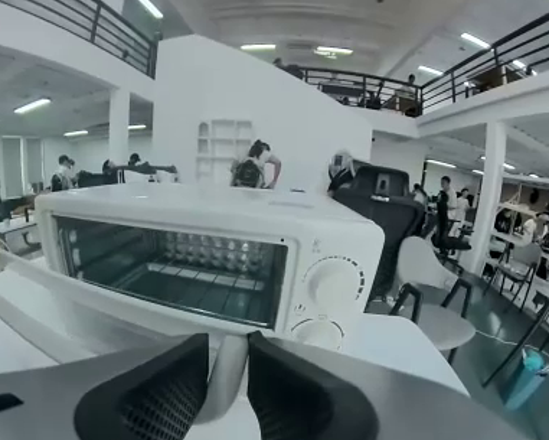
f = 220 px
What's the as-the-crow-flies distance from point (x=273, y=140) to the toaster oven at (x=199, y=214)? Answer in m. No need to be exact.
Roughly 3.6 m

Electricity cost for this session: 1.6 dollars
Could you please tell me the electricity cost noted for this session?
1.6 dollars

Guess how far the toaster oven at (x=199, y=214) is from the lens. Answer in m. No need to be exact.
Roughly 0.2 m

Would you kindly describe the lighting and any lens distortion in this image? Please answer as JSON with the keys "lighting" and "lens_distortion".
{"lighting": "bright indoor lighting from ceiling lights", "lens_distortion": "wide-angle, fisheye-like curvature"}

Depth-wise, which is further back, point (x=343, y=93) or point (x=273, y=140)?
Point (x=343, y=93)

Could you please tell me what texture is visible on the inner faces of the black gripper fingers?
A fine grid-like mesh texture

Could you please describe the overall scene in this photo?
A gripper is positioned in front of a white countertop oven in a large, white-walled indoor space. Several people, chairs and work areas are visible in the background. An upper level with dark railings overlooks the room.

